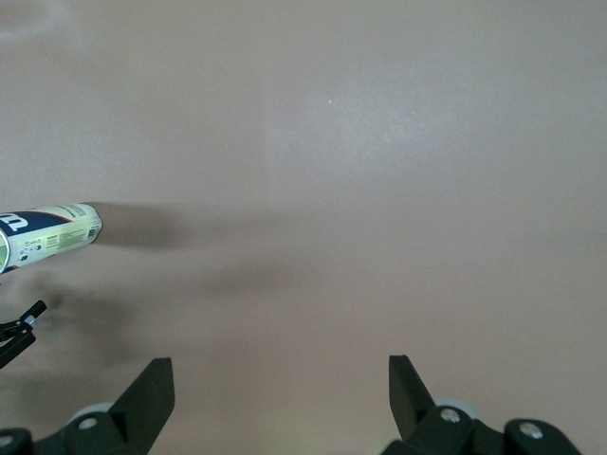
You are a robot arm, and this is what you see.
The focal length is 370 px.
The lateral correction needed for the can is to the left.
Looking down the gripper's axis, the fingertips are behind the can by 29.3cm.
